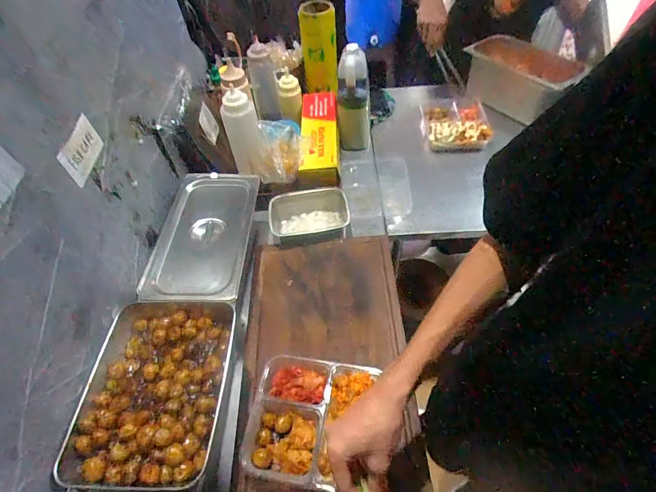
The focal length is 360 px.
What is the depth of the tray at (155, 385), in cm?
52.3
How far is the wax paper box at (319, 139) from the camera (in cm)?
100.9
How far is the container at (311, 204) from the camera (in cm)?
87.4
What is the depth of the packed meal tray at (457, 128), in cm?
107.9
